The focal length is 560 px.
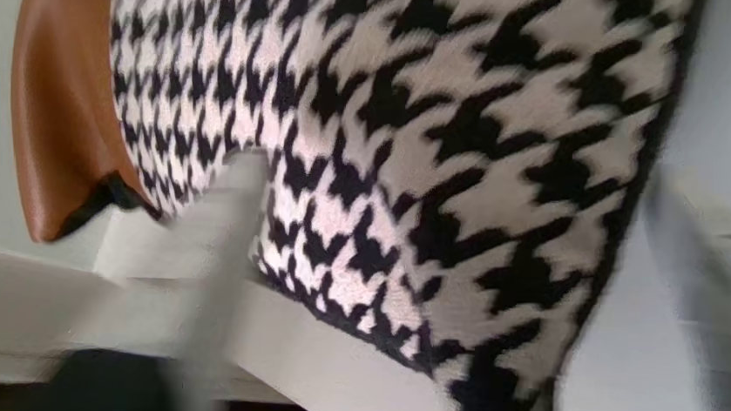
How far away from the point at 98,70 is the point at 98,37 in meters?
0.02

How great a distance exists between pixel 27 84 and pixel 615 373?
1.047ft

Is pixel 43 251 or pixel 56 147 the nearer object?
pixel 56 147

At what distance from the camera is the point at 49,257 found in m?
0.51

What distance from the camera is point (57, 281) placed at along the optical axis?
524mm

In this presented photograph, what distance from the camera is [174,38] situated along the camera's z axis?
0.669 ft

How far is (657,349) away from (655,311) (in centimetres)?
1.2

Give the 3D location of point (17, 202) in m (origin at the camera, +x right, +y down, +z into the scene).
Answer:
(-0.279, -0.003, 0.480)

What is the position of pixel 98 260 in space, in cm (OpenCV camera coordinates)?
(-23.4, 4.9, 52.3)

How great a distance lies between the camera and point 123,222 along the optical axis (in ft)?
1.68

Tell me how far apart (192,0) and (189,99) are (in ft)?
0.11

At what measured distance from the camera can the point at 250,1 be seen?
17.4 centimetres

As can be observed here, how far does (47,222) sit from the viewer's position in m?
0.37

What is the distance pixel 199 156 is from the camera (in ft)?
0.66

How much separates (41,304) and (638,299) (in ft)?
1.66

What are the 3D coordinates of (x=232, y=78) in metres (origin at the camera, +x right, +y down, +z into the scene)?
(-0.041, -0.040, 0.180)

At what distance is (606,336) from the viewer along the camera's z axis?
0.19 m

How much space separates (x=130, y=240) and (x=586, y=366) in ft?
1.36

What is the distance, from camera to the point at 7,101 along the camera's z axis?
466mm
